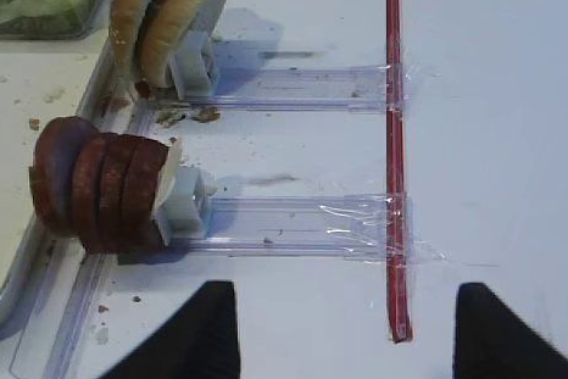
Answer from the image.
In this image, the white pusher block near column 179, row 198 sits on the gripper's left.
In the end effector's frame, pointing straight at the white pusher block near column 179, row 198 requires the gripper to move down.
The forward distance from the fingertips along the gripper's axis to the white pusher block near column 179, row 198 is 0.176 meters.
